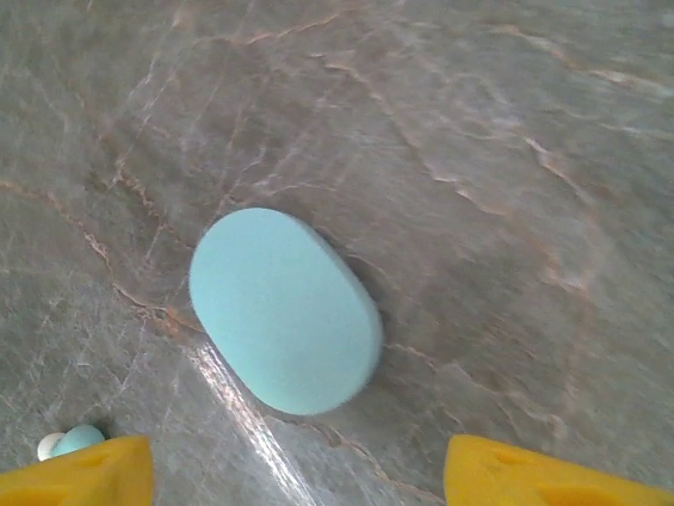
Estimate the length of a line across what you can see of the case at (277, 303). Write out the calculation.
Physical size ≈ 5.9 cm
Opposite edges: (212, 227), (355, 394)
Size in pixels = √((355 - 212)² + (394 - 227)²) = 220 px
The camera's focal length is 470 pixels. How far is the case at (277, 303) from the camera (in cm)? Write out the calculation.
Distance = focal length · physical size / size in pixels = 470 · 5.9 / 220 = 12.6 cm
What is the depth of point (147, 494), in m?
0.091
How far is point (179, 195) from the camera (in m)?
0.162
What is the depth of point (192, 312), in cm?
15.9
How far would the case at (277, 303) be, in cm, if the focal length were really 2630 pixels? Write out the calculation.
Distance = focal length · physical size / size in pixels = 2630 · 5.9 / 220 = 70.5 cm
